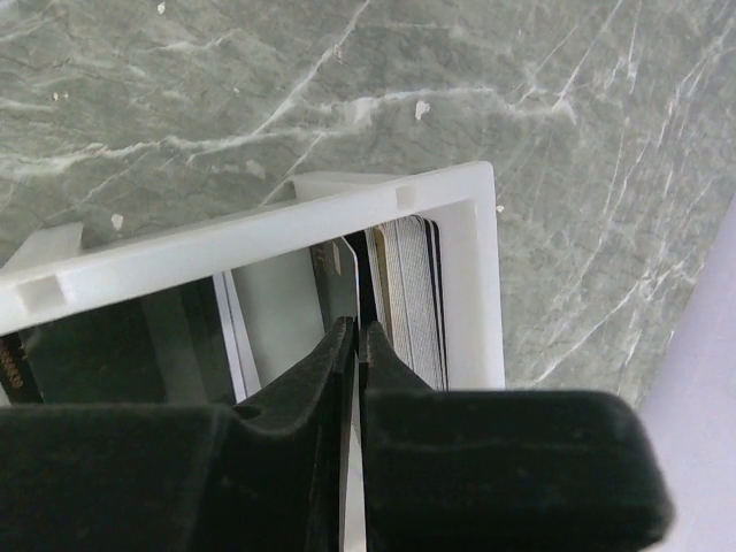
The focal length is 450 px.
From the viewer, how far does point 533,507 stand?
1.12 inches

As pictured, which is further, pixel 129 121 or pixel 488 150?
pixel 488 150

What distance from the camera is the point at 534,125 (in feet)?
0.85

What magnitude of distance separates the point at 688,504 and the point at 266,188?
46.1 centimetres

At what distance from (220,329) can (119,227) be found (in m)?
0.06

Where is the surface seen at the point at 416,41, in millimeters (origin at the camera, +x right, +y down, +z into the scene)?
(19, -107, 208)

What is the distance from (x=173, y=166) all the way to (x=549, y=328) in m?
0.25

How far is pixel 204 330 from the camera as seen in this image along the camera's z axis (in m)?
0.18

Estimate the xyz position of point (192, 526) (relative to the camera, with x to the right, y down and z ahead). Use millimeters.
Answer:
(-12, 17, 29)

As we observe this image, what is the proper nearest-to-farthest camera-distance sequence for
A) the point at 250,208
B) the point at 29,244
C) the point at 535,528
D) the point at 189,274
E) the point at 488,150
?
the point at 535,528 → the point at 189,274 → the point at 29,244 → the point at 250,208 → the point at 488,150

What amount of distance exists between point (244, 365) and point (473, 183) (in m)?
0.12

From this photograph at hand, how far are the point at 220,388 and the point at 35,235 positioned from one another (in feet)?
0.29

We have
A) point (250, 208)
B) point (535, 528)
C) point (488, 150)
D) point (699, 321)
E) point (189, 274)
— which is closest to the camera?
point (535, 528)

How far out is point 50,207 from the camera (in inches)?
5.91

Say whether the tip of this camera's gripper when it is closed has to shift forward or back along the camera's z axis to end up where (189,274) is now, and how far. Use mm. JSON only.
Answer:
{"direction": "back", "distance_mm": 50}

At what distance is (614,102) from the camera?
29.2 centimetres

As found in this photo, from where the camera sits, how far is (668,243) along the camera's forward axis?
1.206 ft

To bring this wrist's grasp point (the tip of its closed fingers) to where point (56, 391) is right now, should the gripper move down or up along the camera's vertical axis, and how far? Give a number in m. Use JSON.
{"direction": "down", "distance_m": 0.025}

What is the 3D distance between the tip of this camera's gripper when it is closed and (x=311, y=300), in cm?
6.0

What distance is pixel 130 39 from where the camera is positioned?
0.498 feet

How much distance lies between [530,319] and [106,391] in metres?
0.24

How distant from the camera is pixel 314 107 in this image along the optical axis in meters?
0.19

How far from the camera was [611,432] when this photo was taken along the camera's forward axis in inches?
1.26

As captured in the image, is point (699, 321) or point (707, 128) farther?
point (699, 321)

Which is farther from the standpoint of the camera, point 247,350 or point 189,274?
point 247,350

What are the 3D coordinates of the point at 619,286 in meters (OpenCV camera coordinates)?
(0.185, 0.011, 0.342)

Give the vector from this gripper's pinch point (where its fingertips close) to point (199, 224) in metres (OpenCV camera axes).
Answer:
(-0.066, -0.036, 0.026)
